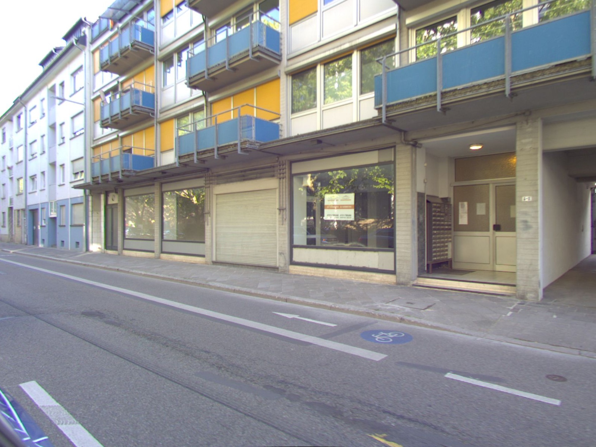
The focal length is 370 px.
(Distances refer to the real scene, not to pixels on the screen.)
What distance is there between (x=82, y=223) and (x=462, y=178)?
68.7ft

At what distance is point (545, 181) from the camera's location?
7.04m

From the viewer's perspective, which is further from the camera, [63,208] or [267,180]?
[63,208]

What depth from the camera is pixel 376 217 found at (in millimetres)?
15158

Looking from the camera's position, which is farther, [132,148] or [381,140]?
[132,148]

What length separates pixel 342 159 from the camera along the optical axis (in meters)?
10.0

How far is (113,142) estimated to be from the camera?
20.2 metres

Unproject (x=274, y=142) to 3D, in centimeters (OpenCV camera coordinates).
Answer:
(-65, -218, 1035)

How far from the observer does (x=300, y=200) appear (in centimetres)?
1157

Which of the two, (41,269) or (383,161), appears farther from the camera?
(41,269)

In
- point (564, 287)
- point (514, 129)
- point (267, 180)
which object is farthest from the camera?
point (267, 180)

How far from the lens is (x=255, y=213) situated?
12391 mm

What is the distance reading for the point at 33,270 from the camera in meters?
14.8

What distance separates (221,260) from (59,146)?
2012cm

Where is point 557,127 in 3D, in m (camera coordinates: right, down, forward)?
(5.03, -1.79, 7.09)

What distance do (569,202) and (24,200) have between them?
39.3 meters

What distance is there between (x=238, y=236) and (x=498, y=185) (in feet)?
26.9

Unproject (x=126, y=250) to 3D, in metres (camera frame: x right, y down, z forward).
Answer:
(-8.71, 1.33, 19.02)

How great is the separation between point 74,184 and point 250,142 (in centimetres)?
1888

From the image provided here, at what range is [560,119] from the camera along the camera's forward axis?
7026 millimetres

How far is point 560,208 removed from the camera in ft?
30.8

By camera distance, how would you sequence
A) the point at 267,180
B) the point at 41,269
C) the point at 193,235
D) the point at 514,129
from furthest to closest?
the point at 193,235, the point at 41,269, the point at 267,180, the point at 514,129

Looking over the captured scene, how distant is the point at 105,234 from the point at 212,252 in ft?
33.3
